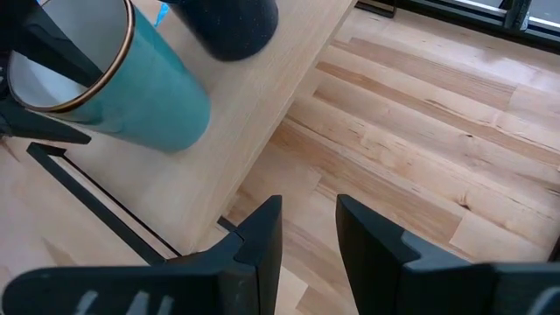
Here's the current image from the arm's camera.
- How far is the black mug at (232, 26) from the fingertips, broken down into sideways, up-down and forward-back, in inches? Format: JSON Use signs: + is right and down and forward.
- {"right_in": -2.2, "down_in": -3.0, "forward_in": 6.6}
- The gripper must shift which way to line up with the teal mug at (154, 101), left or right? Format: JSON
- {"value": "left"}
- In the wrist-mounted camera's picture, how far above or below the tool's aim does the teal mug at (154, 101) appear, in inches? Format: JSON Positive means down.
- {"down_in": -0.9}
